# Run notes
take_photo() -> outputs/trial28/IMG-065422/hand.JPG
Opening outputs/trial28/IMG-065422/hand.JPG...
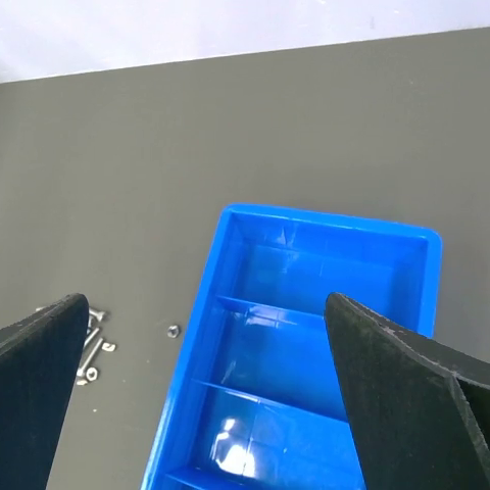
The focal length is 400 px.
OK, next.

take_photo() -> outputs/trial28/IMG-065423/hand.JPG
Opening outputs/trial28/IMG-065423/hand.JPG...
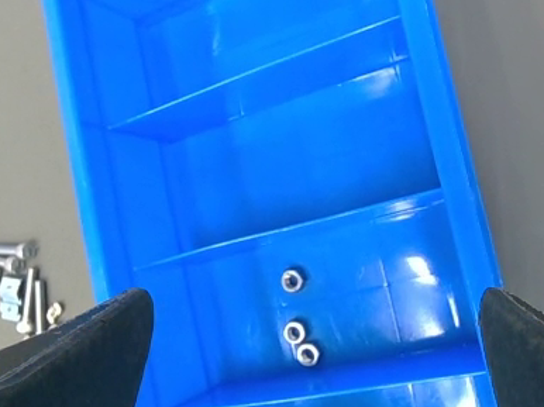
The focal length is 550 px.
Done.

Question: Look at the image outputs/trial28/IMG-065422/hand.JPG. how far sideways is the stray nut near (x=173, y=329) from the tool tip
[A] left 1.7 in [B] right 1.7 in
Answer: [A]

